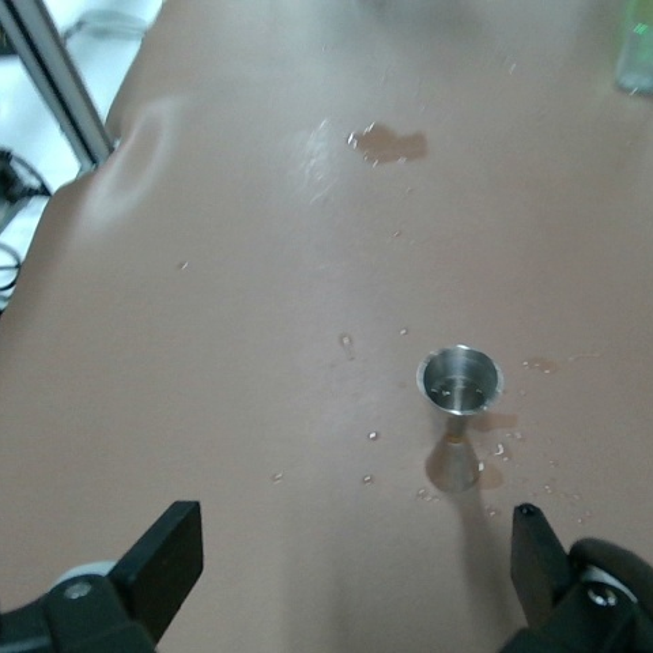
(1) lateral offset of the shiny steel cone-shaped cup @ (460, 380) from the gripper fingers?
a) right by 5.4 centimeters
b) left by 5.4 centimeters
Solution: a
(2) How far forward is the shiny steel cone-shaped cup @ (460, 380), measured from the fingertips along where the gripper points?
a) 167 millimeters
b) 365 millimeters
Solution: a
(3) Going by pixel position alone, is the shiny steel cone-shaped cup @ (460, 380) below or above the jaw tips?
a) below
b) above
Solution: b
